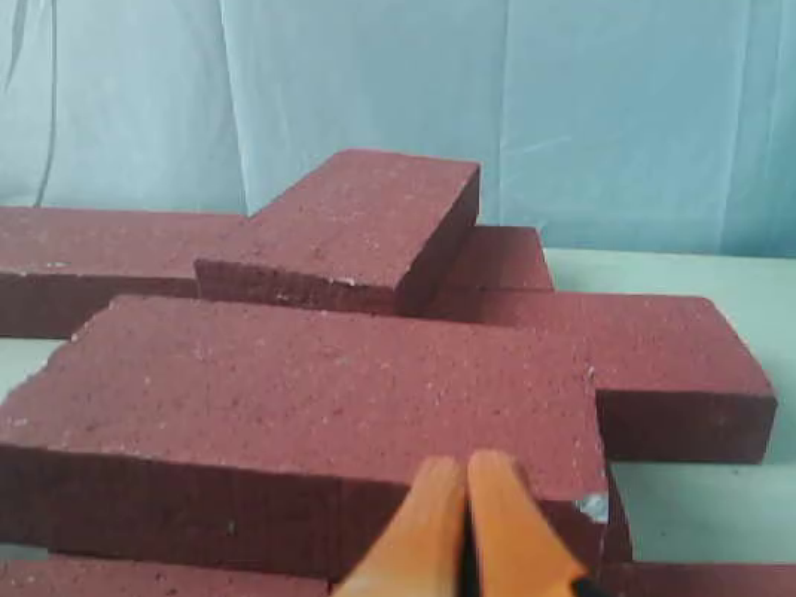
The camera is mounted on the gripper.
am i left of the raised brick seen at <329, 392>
No

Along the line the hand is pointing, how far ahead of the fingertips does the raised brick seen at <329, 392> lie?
Around 6.7 inches

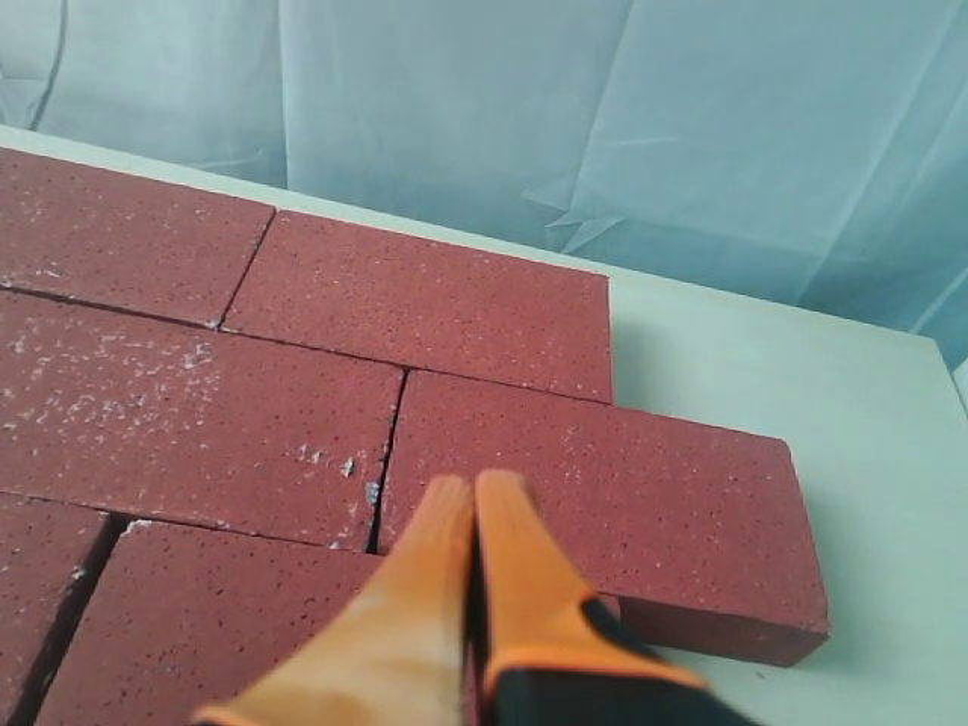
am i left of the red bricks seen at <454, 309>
No

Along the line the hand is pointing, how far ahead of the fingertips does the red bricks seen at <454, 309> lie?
Around 14.0 inches

